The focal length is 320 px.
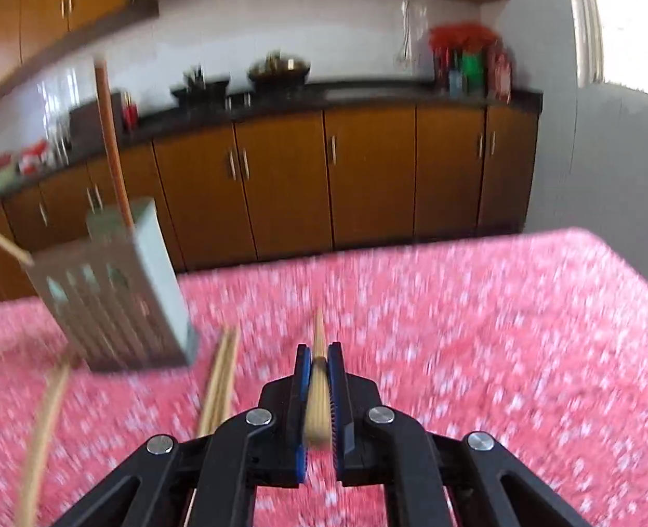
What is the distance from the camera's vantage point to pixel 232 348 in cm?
28.7

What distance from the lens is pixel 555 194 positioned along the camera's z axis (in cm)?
132.7

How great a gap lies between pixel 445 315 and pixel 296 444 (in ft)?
0.903

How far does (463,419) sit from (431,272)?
0.665 ft

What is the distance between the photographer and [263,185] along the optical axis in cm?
135.7

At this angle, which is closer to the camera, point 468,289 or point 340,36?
point 468,289

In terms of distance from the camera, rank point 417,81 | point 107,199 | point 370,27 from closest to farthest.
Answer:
point 107,199 < point 370,27 < point 417,81

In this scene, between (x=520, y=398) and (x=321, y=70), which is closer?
(x=520, y=398)

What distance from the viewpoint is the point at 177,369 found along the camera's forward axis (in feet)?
0.871

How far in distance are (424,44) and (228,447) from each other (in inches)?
84.47

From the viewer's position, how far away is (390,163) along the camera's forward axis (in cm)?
137.5

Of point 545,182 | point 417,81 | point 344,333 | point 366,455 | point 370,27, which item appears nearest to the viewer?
point 366,455

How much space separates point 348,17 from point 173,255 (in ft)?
5.355

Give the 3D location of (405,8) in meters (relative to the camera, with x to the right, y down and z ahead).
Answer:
(0.495, -1.540, 1.433)

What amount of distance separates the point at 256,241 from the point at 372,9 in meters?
1.503

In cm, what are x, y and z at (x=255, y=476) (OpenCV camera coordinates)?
(-1.5, 4.8, 6.0)

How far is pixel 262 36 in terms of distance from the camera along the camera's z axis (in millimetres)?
1442

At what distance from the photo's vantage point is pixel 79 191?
3.919 ft

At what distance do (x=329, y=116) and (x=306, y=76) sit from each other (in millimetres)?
323

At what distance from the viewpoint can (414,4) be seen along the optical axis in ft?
4.673

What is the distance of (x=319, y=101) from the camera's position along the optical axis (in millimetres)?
1236

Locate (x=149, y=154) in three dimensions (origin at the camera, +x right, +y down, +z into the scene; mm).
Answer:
(-753, -480, 1193)

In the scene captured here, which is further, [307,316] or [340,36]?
[340,36]
